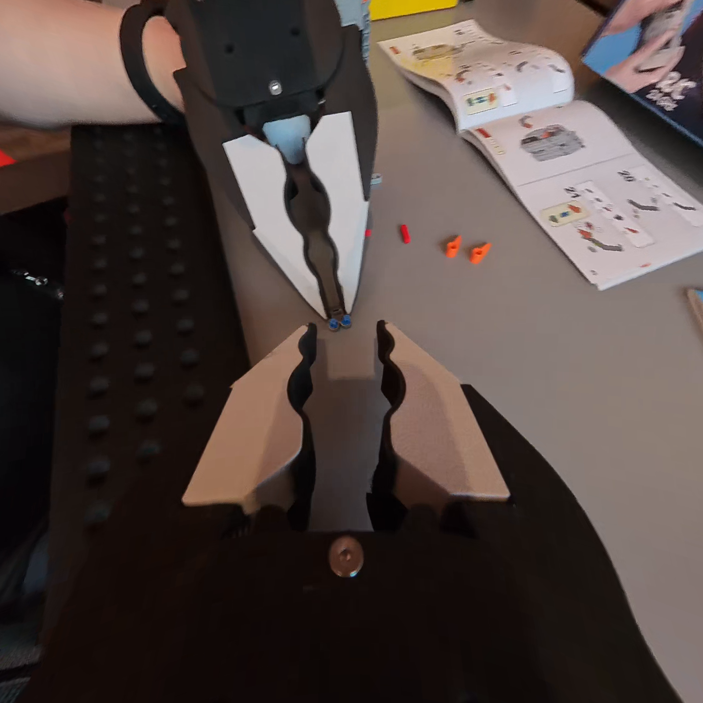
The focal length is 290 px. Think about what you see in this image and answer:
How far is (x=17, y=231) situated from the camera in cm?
23.2

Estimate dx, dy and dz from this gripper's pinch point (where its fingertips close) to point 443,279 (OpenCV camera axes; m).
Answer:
(0.066, -0.037, 0.054)

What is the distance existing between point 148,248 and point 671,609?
0.337 m

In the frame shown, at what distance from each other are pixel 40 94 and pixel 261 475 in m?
0.345

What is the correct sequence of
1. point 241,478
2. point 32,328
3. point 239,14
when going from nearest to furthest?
point 241,478, point 239,14, point 32,328

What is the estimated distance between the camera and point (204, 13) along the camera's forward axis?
0.412ft

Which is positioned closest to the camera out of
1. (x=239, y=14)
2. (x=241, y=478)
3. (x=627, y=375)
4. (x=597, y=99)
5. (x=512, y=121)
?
(x=241, y=478)

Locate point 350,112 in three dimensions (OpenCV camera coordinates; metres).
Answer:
(0.000, -0.118, 0.145)

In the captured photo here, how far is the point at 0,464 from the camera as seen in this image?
18.9 centimetres

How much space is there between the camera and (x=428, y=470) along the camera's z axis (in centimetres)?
6.8

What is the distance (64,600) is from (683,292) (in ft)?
1.237

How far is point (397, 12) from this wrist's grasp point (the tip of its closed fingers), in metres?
0.453

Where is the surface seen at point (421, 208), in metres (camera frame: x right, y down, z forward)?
(0.055, -0.114, 0.234)

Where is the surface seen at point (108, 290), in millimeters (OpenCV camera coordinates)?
(-149, -37, 181)

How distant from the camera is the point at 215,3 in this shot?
0.409 ft

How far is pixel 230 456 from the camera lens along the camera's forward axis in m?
0.072

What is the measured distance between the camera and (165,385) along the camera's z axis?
0.511 ft

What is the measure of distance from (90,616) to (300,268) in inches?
5.87

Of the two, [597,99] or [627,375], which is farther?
[597,99]

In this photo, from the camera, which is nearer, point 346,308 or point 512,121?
point 346,308

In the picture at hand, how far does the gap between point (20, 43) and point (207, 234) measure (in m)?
0.184

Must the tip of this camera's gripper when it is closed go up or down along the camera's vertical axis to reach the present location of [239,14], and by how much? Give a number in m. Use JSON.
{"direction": "up", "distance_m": 0.132}

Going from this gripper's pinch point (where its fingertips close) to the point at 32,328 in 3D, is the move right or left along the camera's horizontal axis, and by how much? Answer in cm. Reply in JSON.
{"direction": "left", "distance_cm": 22.4}

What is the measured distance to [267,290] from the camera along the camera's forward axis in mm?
205

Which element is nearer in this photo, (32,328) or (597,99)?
(32,328)

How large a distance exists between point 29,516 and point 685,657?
397 mm

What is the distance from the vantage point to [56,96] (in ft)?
0.731
